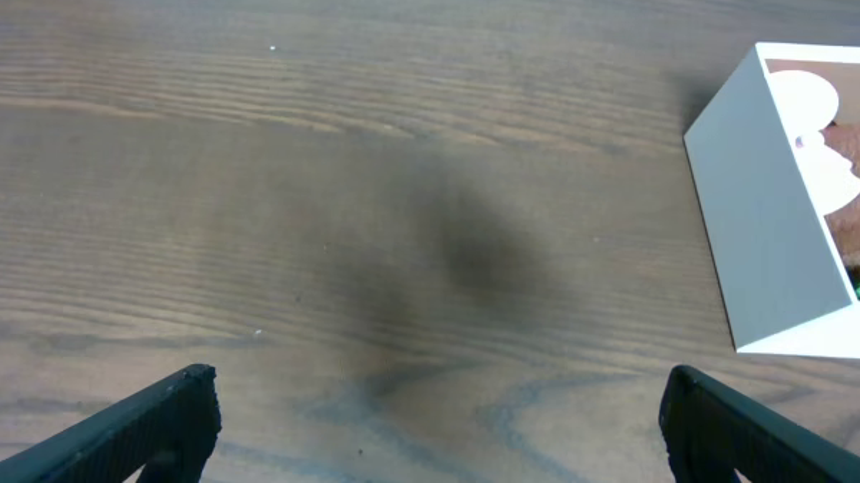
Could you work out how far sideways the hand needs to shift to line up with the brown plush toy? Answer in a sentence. My estimate is 0.265 m to the right.
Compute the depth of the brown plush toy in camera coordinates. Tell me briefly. Somewhere near 0.287 m.
